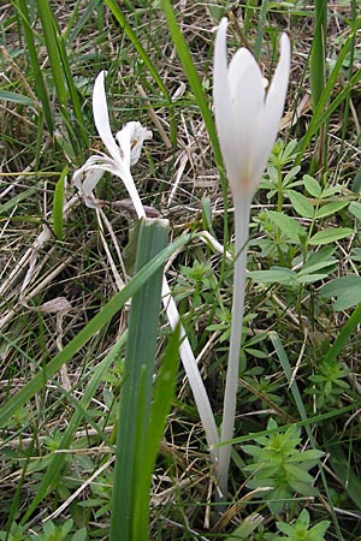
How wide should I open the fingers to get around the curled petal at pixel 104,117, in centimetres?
0.5
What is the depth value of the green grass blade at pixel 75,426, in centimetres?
35.9
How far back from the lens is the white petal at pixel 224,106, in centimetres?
31.1
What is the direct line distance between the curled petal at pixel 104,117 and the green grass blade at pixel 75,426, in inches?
4.8
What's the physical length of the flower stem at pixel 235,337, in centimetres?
8.2
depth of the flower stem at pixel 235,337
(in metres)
0.350
